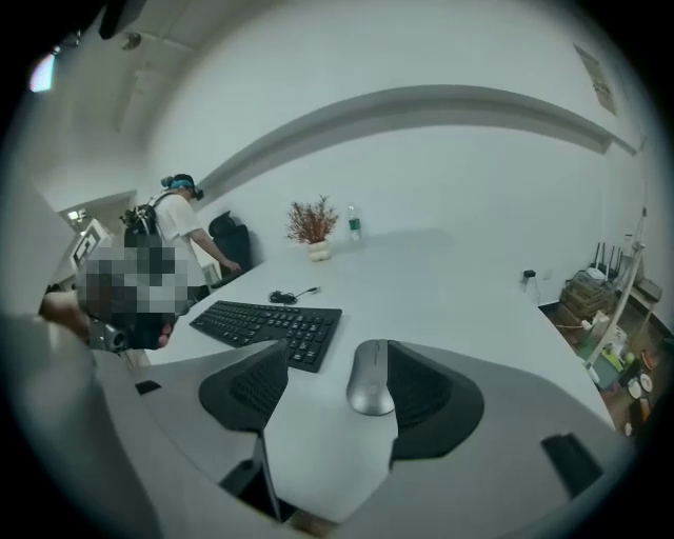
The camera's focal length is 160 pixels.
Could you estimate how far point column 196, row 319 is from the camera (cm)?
37.0
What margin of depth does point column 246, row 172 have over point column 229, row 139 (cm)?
22.9
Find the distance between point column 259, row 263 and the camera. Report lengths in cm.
130.4
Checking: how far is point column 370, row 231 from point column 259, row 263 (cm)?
96.3
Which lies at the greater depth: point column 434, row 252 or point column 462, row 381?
point column 434, row 252
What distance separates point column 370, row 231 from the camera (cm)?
93.4
